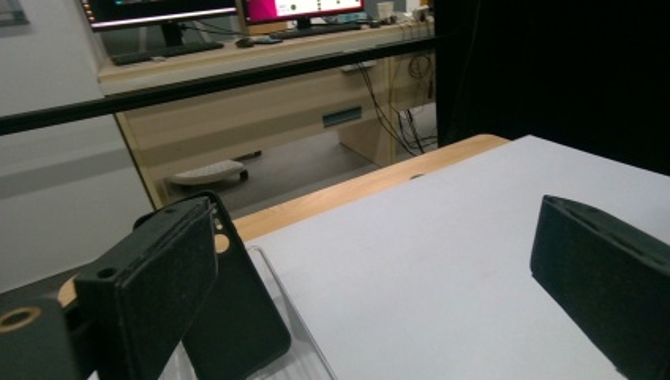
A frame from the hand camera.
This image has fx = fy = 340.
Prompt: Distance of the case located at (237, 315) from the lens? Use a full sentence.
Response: In this image, the depth of the case located at (237, 315) is roughly 1.0 feet.

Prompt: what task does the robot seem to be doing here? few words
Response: Probably picking or placing a phone case

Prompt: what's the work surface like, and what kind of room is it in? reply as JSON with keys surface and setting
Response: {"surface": "white sheet or board on a light wood table", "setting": "office or lab"}

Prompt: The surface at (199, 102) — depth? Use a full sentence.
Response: Looking through the camera, the surface at (199, 102) is about 4.4 feet away.

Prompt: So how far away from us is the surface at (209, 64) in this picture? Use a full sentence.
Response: The distance from the camera to the surface at (209, 64) is 4.2 feet.

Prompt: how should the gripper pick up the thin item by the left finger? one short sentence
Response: Pinch it gently by its side edges so it doesn't bend or slip.

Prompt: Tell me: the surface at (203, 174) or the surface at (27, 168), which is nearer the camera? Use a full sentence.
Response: For the surface at (203, 174) versus the surface at (27, 168), closer to the camera is the surface at (27, 168).

